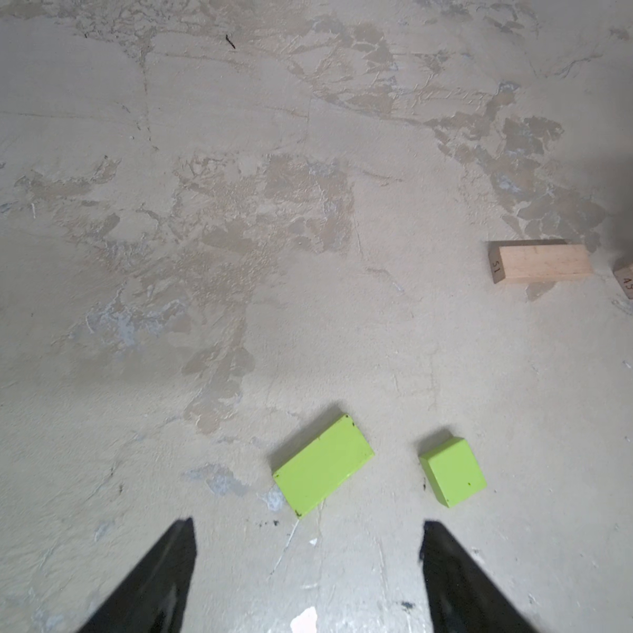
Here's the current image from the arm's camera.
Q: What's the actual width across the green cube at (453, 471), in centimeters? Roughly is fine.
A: 3 centimeters.
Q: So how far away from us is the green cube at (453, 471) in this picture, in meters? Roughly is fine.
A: 0.23 meters.
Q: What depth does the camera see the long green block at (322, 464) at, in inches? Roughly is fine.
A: 9 inches.
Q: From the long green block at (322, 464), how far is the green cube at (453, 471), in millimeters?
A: 86 millimeters.
